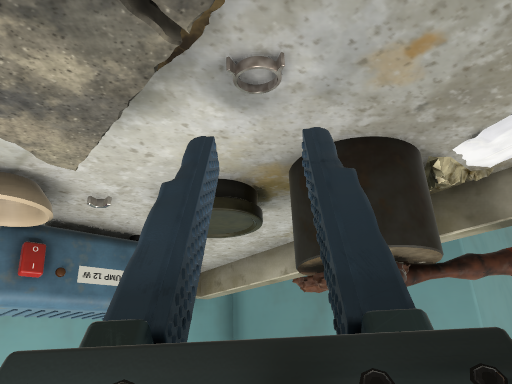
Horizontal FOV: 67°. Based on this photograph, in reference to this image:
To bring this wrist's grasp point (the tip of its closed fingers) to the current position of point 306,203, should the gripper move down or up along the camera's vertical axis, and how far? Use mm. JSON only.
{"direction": "down", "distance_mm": 25}

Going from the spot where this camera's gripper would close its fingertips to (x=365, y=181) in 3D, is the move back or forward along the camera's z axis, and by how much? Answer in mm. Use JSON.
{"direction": "forward", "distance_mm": 46}

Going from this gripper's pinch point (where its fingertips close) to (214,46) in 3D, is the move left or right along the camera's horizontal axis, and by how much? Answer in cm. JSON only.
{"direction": "left", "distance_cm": 1.8}

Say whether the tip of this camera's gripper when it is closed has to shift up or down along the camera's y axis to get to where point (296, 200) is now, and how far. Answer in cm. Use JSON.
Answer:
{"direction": "down", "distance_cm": 2.3}

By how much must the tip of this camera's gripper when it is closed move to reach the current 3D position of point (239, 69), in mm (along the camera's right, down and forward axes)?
(-8, -33, -6)

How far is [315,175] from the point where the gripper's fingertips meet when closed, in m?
0.046

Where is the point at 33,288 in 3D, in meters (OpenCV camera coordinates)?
(-0.172, 0.074, 0.300)

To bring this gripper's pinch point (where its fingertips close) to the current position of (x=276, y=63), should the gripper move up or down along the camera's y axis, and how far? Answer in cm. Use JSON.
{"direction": "up", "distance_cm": 3.6}

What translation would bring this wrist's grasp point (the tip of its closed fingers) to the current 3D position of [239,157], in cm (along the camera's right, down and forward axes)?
(-1.2, -0.4, 7.6)

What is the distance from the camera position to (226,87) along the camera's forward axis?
18.0 cm

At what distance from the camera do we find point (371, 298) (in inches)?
3.15

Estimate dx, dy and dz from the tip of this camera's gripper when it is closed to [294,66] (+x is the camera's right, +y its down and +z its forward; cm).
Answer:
(1.5, -3.6, 0.1)

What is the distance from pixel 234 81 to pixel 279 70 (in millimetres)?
21

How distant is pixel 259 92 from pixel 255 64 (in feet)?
0.065

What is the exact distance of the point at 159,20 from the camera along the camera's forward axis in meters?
0.105

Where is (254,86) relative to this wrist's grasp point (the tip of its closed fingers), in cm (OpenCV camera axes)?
(-0.2, -3.0, 1.1)

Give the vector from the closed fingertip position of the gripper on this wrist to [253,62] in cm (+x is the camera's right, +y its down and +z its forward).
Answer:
(-0.3, -3.5, -0.8)

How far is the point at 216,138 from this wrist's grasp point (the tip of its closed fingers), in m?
0.060

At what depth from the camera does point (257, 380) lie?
57mm

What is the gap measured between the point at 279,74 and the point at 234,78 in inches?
0.76
